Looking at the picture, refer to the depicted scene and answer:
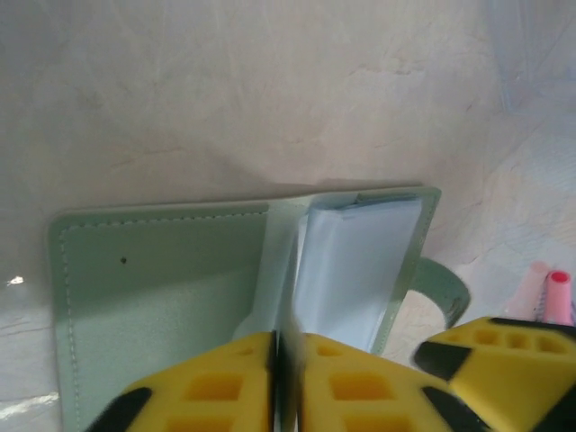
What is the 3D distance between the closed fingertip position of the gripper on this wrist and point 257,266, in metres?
0.036

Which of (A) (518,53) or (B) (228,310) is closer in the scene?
(B) (228,310)

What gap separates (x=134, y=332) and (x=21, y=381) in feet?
0.095

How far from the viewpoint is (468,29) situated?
0.140 metres

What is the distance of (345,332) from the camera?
0.574 ft

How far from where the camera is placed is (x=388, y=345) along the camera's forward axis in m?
0.224

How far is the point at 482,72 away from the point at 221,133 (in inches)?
5.18

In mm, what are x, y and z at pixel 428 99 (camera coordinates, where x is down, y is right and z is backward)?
(-48, 60, -143)

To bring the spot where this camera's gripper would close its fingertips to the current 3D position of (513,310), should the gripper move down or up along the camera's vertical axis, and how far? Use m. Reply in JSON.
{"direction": "down", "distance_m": 0.071}

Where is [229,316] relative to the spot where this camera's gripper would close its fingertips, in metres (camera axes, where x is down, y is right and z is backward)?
(0.000, -0.020, -0.031)

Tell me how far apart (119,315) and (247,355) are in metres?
0.044

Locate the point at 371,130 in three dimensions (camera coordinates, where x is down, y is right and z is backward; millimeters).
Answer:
(-32, 33, -131)

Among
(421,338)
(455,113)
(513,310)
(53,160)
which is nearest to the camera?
(53,160)

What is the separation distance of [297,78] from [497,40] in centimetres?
11.1

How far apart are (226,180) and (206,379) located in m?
0.055

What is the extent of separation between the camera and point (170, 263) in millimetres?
102

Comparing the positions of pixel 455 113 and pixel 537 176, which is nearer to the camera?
pixel 455 113

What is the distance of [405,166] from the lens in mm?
154

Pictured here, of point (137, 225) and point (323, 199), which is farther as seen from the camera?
point (323, 199)

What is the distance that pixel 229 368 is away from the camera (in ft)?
0.227

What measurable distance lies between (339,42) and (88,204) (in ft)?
0.275

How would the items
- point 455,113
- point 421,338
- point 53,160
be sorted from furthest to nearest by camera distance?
point 421,338
point 455,113
point 53,160

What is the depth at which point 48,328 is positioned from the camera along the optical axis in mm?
89

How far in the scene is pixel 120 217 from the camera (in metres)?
0.089

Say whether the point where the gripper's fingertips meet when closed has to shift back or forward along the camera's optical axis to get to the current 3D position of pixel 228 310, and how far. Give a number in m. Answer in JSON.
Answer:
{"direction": "forward", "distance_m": 0.030}

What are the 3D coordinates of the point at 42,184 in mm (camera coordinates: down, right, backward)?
(-7, -52, -76)

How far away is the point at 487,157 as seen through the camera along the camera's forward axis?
19.6 centimetres
